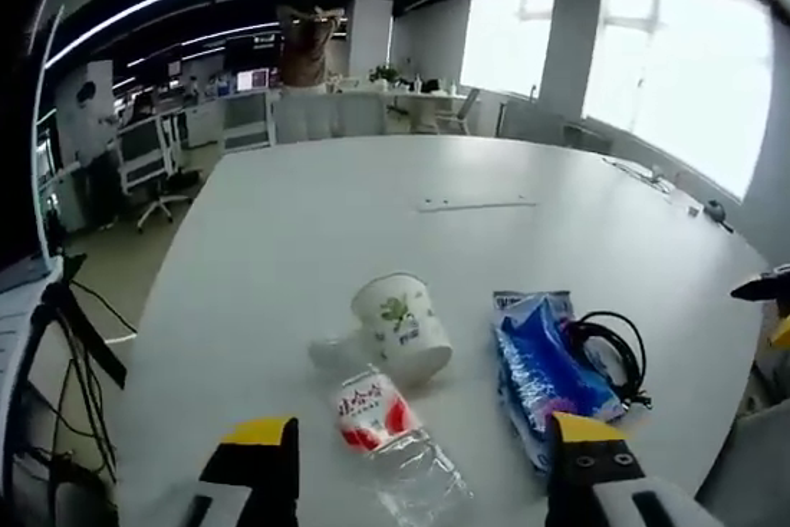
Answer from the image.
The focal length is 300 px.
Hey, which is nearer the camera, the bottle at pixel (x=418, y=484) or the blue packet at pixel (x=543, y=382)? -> The bottle.
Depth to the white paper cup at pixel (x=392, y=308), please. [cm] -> 25.3cm.
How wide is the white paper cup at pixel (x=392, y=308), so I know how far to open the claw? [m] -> 0.060m.
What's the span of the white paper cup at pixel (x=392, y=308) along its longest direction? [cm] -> 10.0cm.
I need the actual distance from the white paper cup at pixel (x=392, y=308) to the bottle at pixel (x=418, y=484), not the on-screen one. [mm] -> 145mm.
